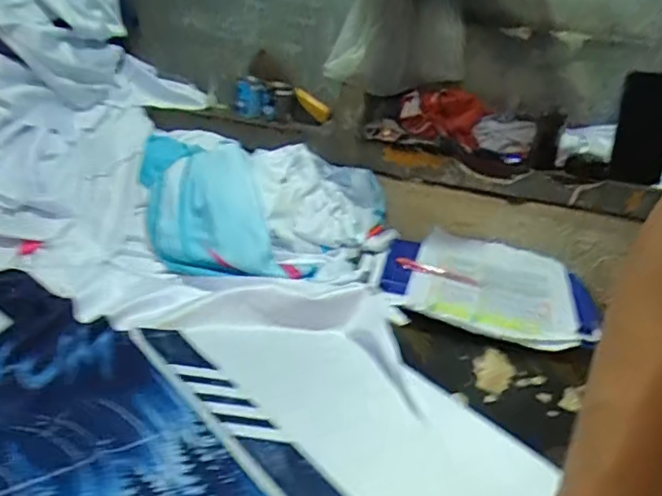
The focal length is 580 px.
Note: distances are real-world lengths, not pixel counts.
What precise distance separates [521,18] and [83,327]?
78.1 centimetres

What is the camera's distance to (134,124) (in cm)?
91.2

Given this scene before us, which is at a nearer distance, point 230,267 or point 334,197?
point 230,267

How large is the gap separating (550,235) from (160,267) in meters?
0.606

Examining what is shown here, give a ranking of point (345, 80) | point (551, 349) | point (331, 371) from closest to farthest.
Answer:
point (331, 371) → point (551, 349) → point (345, 80)

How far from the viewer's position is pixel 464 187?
3.108 feet

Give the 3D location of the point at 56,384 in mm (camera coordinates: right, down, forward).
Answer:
(-260, 129, 538)

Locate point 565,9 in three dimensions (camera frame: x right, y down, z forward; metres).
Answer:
(0.360, -0.367, 0.910)

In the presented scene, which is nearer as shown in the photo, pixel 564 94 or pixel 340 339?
pixel 340 339

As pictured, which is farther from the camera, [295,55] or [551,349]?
[295,55]

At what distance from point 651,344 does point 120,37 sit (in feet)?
2.823

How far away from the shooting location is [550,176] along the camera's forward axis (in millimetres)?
882

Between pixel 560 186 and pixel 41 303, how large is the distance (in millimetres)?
742

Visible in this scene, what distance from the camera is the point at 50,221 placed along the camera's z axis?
0.786 metres

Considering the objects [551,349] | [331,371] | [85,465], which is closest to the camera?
[85,465]

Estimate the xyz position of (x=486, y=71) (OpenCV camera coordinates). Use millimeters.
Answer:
(253, -287, 959)

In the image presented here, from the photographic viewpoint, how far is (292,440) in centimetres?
52.5

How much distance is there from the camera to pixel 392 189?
966 mm

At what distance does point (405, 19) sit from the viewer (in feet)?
2.884

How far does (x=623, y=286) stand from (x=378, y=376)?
13.53 inches

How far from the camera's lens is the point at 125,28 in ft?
2.812

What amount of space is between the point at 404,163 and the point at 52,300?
561mm

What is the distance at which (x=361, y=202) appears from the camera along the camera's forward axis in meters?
0.963
